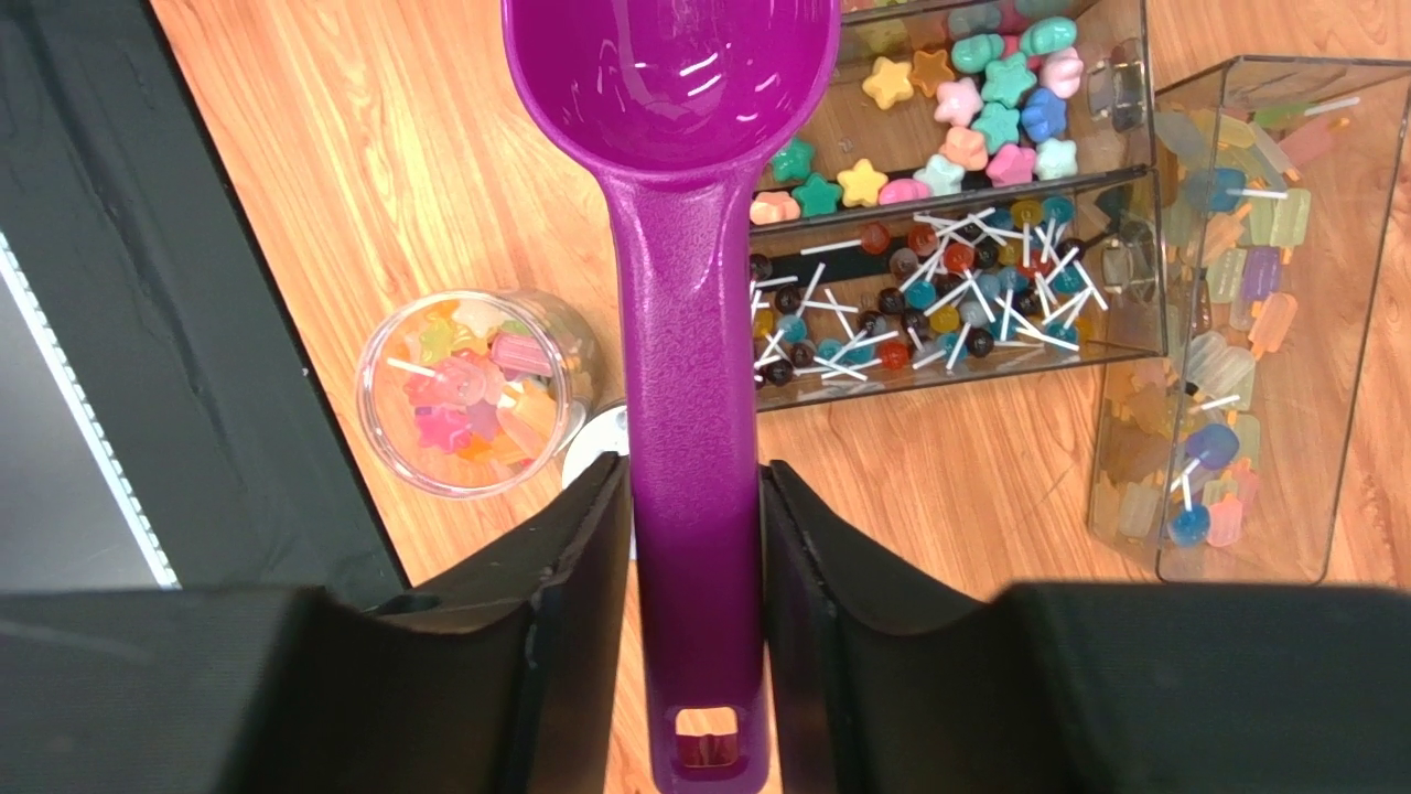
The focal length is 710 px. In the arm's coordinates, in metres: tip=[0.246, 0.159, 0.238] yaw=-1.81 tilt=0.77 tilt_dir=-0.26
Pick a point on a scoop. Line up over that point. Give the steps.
Scoop: pixel (674, 86)
Where the gripper would land: (693, 476)
Offset right in the picture ≈ -0.003 m
Offset up in the picture ≈ 0.071 m
Picture right, in the arm's axes = (cos(yaw), sin(yaw)) = (cos(-1.81), sin(-1.81)) = (-0.237, -0.972)
Picture up, in the arm's axes = (-sin(yaw), cos(yaw)) = (0.972, -0.237)
Move = offset right · picture right + offset up · picture up = -0.003 · (-0.237, -0.972) + 0.071 · (0.972, -0.237) = (0.070, -0.014) m
Goal = tip + move = (0.246, 0.159) + (0.070, -0.014) = (0.316, 0.145) m
Distance to move = √(0.070² + (-0.014)²) = 0.071 m
Lined up already (within 0.02 m)? 0.071 ≥ 0.02, so no
